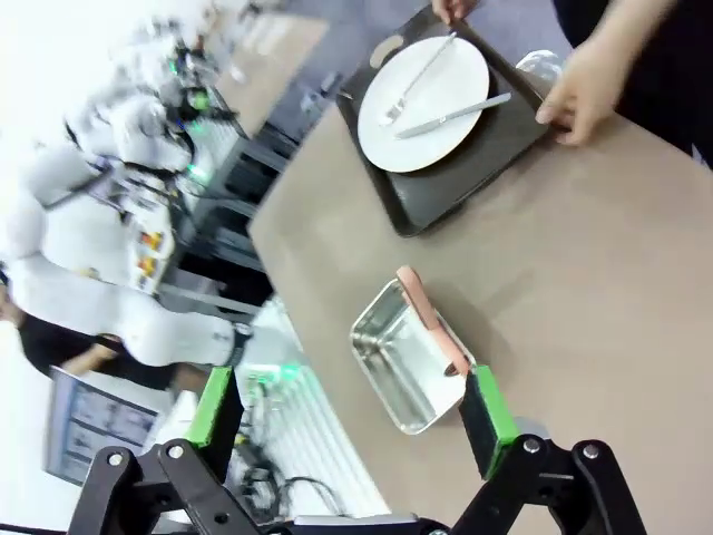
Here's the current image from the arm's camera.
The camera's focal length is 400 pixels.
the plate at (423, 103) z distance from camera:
641 mm
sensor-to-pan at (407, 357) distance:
548 mm
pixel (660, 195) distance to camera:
362 mm
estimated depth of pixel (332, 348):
654 mm
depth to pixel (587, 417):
361 mm
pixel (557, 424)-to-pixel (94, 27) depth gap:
2265 mm
